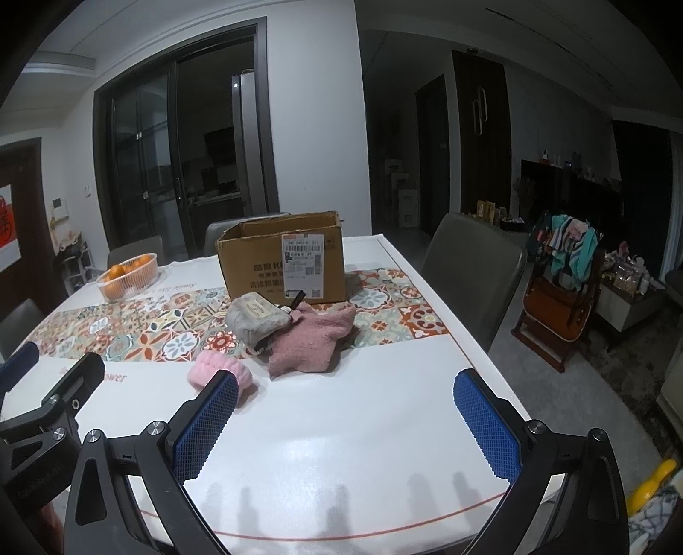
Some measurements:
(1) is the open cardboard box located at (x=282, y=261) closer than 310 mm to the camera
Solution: No.
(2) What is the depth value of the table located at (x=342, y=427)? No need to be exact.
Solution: About 271 mm.
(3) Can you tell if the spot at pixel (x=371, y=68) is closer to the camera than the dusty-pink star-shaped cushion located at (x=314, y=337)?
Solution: No.
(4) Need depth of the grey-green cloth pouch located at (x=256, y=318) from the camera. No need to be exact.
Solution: About 354 mm.
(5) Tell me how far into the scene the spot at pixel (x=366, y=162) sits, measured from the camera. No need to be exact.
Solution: About 1534 mm.
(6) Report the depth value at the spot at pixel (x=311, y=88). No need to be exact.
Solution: About 1265 mm.
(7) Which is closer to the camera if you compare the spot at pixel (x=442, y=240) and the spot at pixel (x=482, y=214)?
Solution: The spot at pixel (x=442, y=240).
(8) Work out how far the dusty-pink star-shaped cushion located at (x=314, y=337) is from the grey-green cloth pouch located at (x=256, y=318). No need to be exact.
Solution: About 86 mm.
